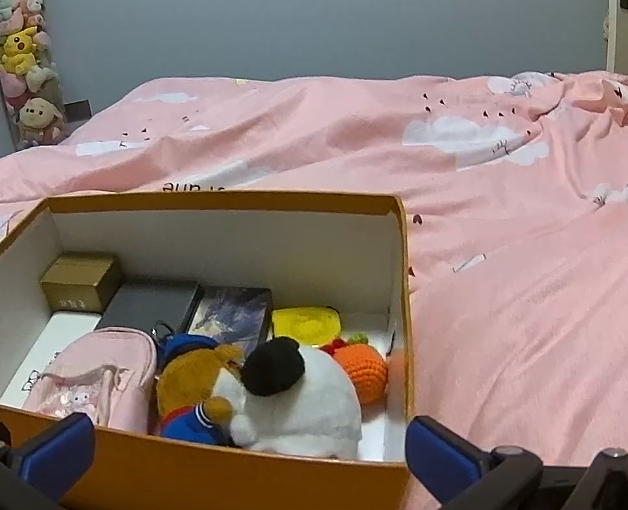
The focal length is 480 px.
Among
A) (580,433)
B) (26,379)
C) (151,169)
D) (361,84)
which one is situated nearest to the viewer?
(580,433)

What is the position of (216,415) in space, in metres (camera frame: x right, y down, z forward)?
(-0.051, 0.086, 0.248)

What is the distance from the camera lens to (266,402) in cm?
24.5

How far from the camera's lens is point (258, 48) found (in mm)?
1893

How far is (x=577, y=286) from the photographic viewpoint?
1.018 ft

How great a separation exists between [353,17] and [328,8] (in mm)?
105

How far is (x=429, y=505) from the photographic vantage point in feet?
0.723

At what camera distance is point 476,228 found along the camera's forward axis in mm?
498

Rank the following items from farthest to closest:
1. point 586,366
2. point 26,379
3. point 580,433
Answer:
point 26,379 → point 586,366 → point 580,433

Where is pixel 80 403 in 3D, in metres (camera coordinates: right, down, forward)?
(-0.145, 0.091, 0.269)

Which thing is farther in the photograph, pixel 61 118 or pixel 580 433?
pixel 61 118

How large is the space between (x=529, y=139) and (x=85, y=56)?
189.4 cm

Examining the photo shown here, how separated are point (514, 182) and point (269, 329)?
16.20 inches

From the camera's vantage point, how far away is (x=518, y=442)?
0.223 m

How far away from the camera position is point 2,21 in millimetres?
1563

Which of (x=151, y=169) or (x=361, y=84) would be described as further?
(x=361, y=84)

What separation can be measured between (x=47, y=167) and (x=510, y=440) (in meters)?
0.644

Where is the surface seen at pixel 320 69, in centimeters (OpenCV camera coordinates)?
(4.1, -77.0, 193.2)

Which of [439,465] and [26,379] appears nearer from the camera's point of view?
[439,465]

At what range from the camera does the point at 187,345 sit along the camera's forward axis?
30.4 centimetres

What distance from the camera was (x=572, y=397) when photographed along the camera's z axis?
9.07 inches

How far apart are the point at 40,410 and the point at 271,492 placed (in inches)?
6.46

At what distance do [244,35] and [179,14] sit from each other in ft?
0.956
